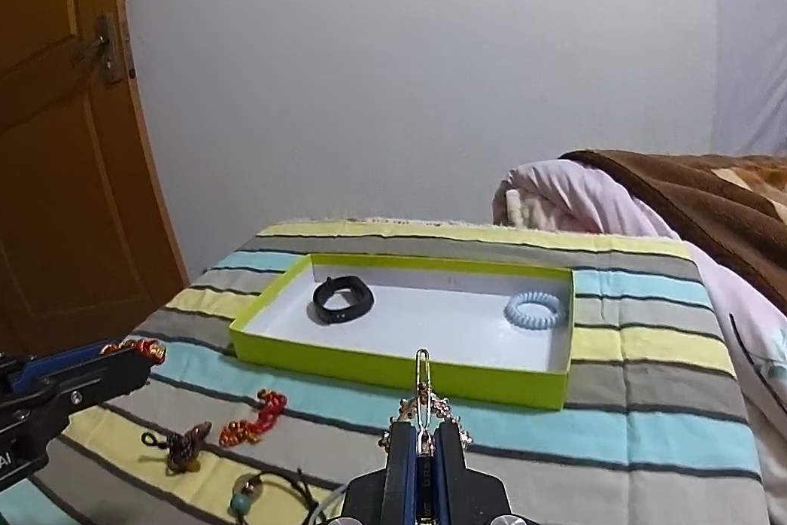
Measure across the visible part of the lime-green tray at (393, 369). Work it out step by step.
Physical span: about 29.4 cm
Edge pixels: (241, 309), (572, 339)
Span in the image = sqrt((572 - 241)^2 + (339 - 309)^2) = 332 px
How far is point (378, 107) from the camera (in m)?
1.321
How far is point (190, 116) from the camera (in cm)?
121.8
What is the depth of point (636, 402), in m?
0.303
